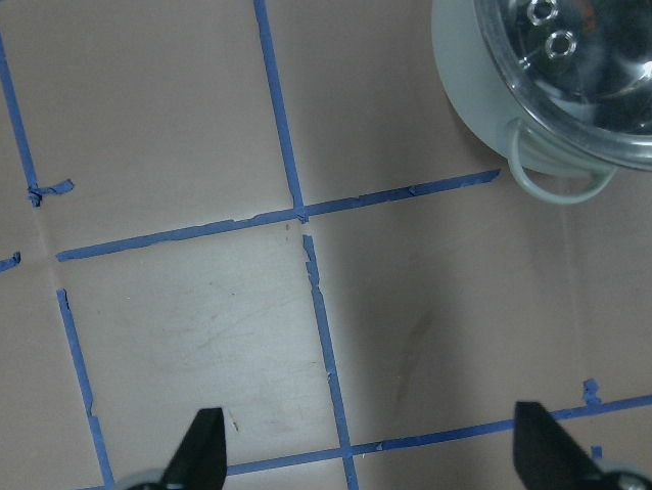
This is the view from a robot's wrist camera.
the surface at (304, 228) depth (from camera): 17.8 in
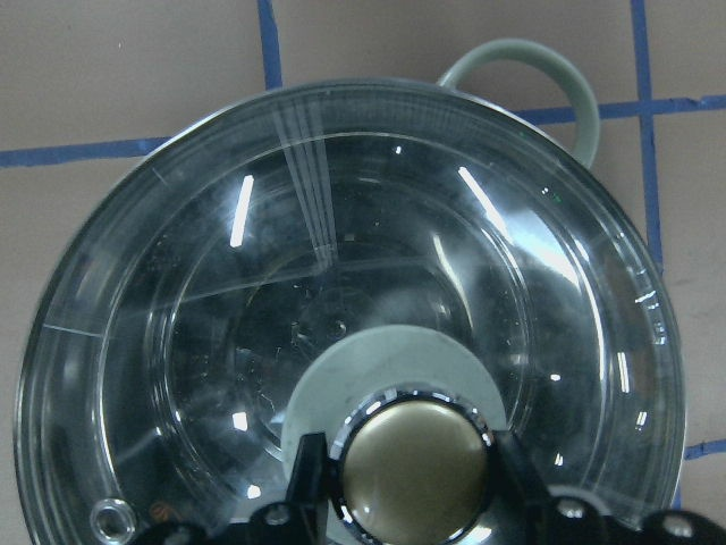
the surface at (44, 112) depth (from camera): 11.6 in
